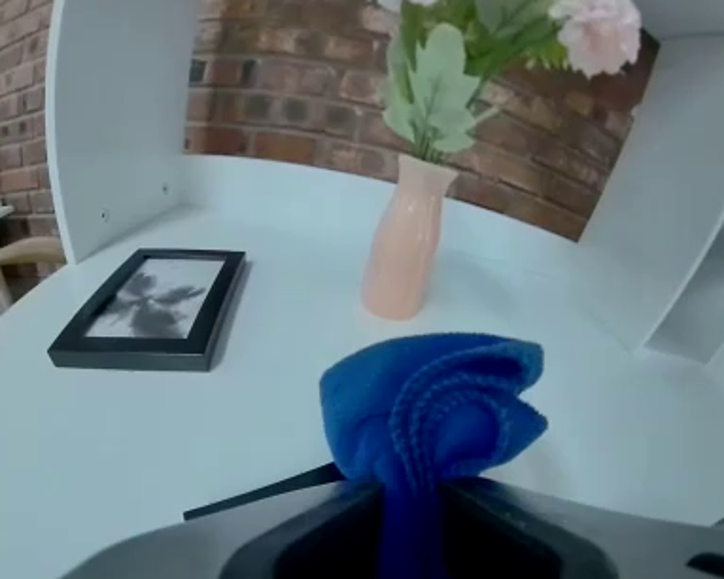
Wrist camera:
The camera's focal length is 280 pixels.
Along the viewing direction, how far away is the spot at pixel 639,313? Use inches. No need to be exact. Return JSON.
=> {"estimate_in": 11}
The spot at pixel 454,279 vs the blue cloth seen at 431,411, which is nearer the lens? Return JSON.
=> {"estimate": "blue cloth seen at 431,411"}
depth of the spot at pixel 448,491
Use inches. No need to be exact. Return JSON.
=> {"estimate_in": 3}
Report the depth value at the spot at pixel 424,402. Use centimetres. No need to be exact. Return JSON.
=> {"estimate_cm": 9}
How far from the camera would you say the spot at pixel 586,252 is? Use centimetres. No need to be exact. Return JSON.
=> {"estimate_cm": 41}
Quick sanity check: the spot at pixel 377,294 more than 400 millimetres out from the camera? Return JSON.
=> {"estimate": false}
